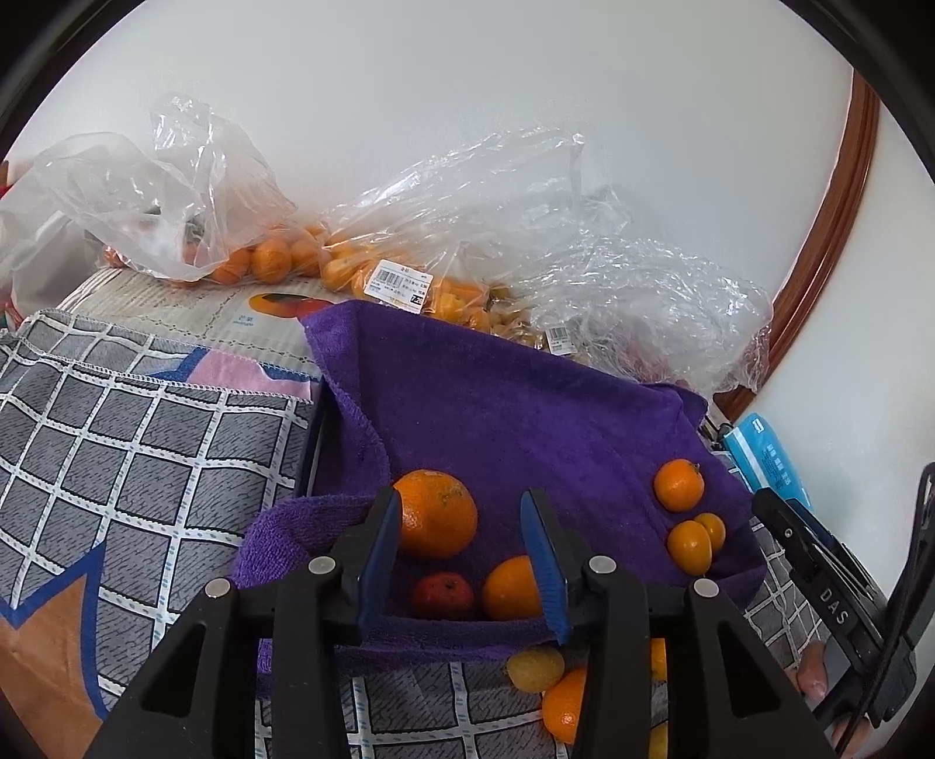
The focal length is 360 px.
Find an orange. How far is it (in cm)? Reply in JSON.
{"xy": [439, 512], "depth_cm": 13.9}
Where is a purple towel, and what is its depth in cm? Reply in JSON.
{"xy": [426, 393], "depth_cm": 23.6}
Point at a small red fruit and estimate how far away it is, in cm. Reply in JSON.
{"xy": [439, 596], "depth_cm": 12.1}
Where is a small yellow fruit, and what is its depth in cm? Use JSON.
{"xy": [537, 668], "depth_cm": 11.2}
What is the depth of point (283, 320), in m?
0.244
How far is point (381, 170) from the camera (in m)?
0.309
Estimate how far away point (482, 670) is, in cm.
12.3
